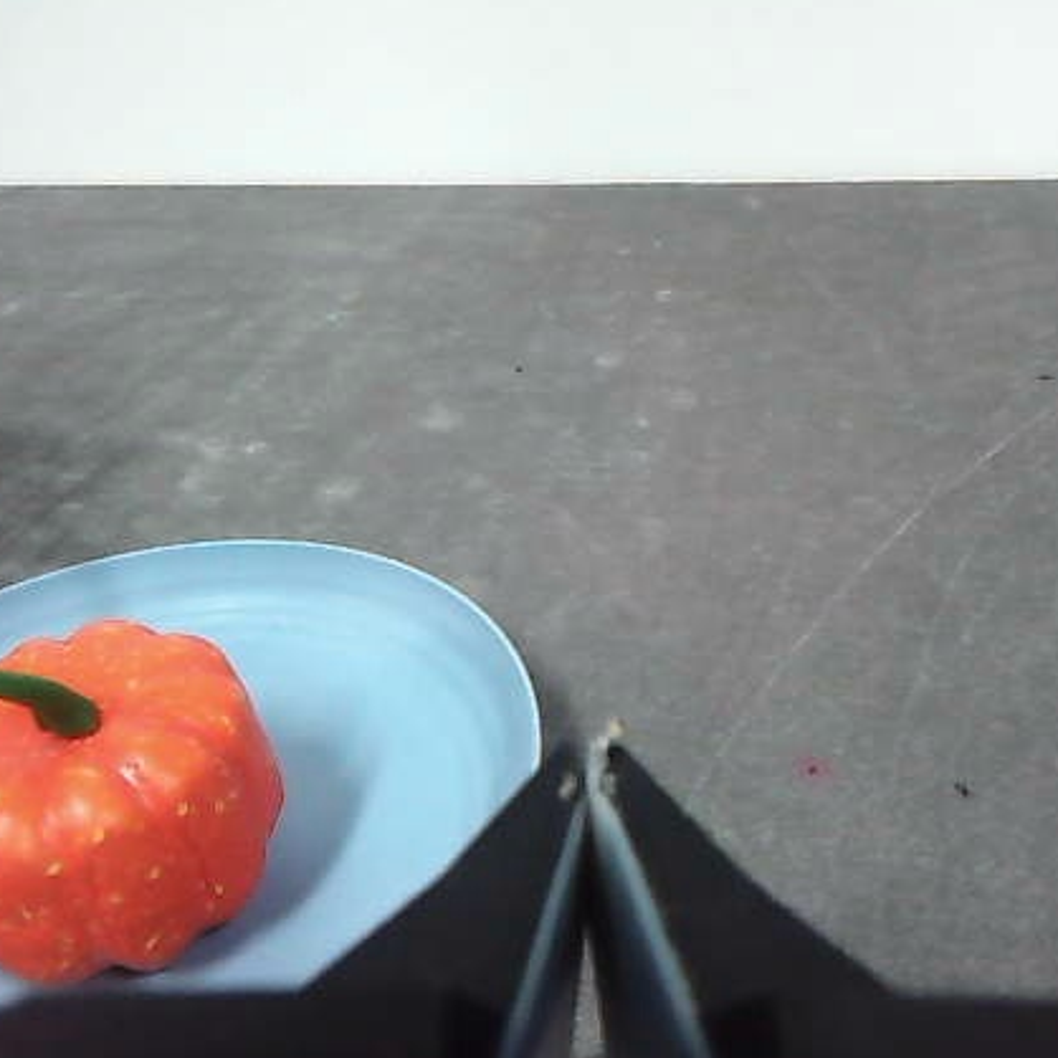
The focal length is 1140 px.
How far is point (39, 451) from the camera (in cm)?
45.9
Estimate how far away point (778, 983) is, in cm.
7.9
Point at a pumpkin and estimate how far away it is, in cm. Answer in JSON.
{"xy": [84, 801], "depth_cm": 22.2}
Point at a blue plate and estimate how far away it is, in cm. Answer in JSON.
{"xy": [393, 682], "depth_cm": 32.2}
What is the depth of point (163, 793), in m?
0.229
